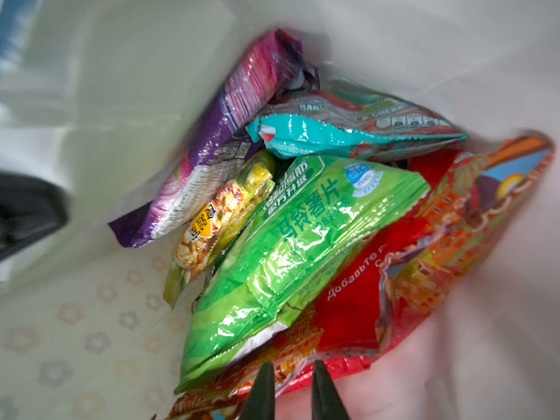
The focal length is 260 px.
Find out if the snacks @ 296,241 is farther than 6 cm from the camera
yes

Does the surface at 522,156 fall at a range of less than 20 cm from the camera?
yes

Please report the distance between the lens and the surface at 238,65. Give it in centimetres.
roughly 14.6 cm

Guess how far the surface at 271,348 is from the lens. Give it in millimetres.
roughly 140 mm

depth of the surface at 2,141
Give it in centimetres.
roughly 6.4 cm

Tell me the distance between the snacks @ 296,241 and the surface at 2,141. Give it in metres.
roughly 0.100 m

